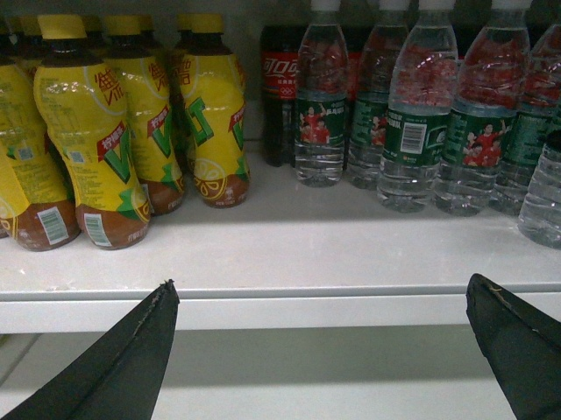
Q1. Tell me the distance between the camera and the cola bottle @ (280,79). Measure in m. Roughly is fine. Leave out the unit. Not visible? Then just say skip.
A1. 0.46

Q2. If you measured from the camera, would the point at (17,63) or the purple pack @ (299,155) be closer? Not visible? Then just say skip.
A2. skip

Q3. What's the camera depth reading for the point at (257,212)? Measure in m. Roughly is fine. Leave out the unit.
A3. 0.42

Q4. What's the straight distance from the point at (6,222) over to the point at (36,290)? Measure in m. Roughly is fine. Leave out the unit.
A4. 0.08

